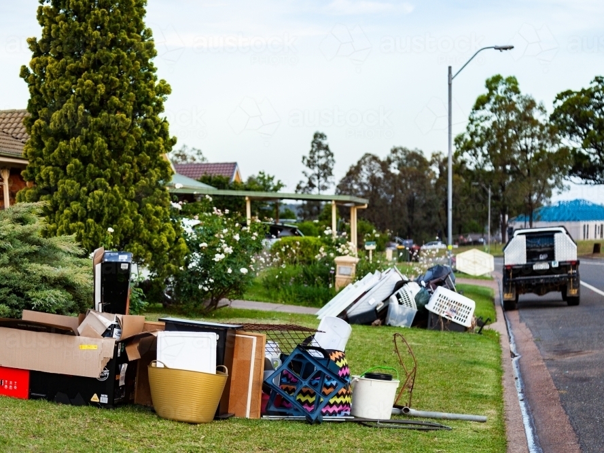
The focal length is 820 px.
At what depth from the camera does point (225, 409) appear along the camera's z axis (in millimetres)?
6804

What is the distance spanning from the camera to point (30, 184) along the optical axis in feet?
64.1

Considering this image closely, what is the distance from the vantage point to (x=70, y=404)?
6.56m

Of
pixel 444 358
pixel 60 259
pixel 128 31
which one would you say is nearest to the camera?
pixel 60 259

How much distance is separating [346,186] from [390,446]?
2501 inches

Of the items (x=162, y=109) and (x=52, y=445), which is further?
(x=162, y=109)

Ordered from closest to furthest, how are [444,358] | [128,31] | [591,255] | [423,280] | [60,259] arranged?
[60,259] → [444,358] → [128,31] → [423,280] → [591,255]

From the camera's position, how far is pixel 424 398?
849cm

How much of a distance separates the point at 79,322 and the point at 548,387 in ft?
18.5

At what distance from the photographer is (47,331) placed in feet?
21.9

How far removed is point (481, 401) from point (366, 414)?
6.69 feet

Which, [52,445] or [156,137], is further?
[156,137]

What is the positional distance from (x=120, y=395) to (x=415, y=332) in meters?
8.16

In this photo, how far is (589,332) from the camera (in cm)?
1480

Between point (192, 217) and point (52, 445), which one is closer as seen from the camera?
point (52, 445)

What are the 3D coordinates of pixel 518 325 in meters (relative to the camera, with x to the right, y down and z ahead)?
(4.49, 2.06, 17.03)

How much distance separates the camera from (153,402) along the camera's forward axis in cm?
657

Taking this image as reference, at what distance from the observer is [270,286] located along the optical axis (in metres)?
20.2

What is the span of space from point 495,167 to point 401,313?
60.9 meters

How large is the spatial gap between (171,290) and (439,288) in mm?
4871

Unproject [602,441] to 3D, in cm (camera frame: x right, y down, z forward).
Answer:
(258, 185, 706)

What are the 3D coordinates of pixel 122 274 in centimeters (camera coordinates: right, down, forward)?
(-174, 47, 800)

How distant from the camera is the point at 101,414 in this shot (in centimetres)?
630
